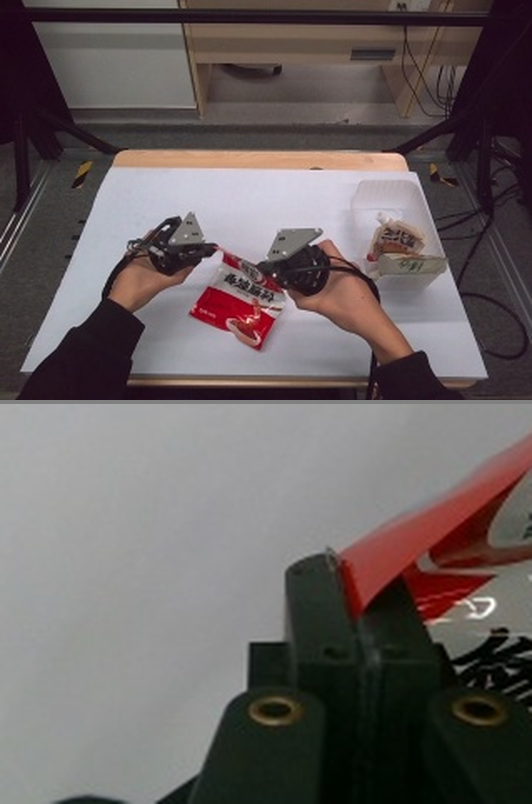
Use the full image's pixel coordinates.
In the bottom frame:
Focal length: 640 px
Query: Estimate how far from the lens the spot at column 18, row 667 is. Give it in cm.
Result: Approximately 21.3 cm.
Query: What is the distance between the camera and the spot at column 213, row 572 (cm)?
Result: Approximately 21.2 cm.
Query: what depth is the spot at column 430, row 458 at
Give it in cm.
Result: Approximately 21.2 cm.
